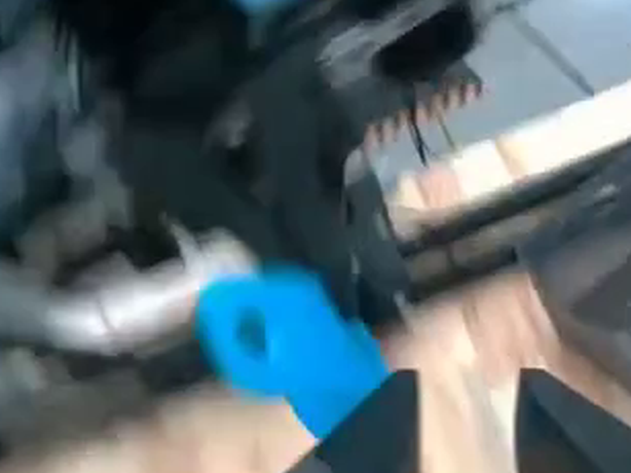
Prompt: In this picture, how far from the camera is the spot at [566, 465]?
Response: about 7.5 cm

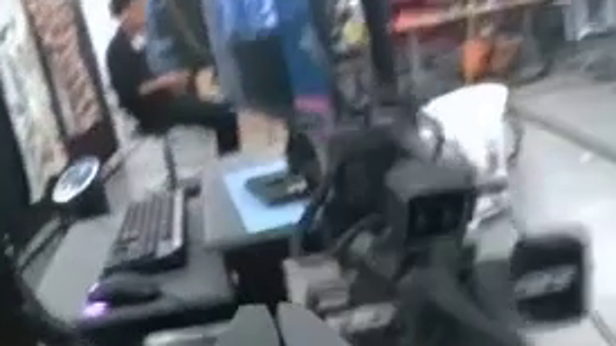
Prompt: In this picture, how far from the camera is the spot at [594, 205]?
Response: about 366.9 cm

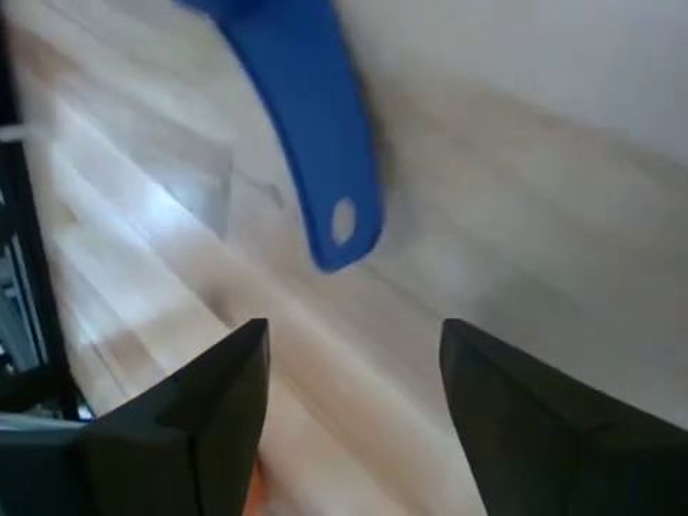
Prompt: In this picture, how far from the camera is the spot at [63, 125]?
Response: about 28.5 cm

